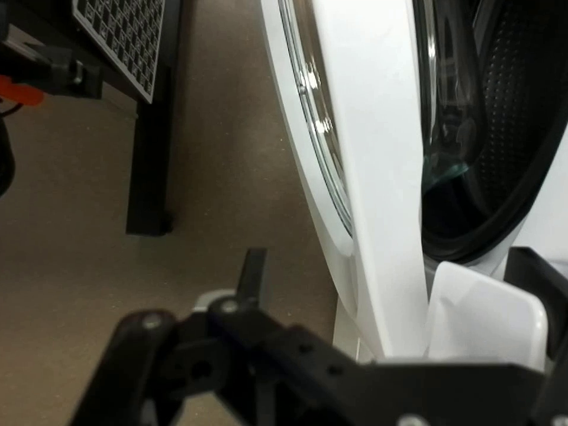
Depth of the lightly speckled brown floor at pixel (203,148) from the viewer? Measure in m. Number only.
=> 0.935
Where along the depth axis is point (86,239), counting from the camera? Measure in m. Number only.
=> 0.932
How far is point (223,223) from where the picture was taken? Measure in m. Number only.
=> 0.938
